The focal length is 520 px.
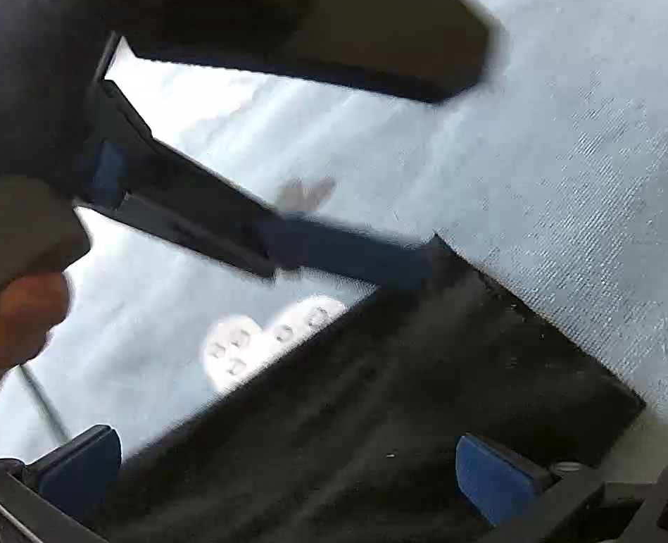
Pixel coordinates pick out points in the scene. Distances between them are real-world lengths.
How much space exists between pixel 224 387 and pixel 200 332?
0.041 meters

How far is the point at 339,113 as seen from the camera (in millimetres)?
305

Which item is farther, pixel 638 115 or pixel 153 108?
pixel 153 108

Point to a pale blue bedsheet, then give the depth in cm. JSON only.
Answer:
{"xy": [625, 109], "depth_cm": 20.4}

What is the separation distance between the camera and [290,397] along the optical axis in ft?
0.600

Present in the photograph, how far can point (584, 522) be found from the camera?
0.075 m

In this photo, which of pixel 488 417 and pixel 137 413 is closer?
pixel 488 417

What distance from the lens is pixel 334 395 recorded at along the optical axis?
17.5 cm

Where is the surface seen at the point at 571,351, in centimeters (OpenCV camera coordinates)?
(7.4, 2.3, 14.9)

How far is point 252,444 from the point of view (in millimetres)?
180

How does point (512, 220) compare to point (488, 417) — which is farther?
point (512, 220)

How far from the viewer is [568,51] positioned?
24.2cm

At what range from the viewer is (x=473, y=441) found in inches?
4.63

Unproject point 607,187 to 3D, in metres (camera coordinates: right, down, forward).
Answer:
(0.110, -0.035, 0.189)

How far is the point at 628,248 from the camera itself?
0.171 meters

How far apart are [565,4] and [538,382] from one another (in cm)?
24.2

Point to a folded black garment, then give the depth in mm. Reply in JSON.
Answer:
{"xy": [378, 413], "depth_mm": 164}

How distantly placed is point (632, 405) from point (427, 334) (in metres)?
0.072

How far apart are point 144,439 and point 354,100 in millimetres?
224
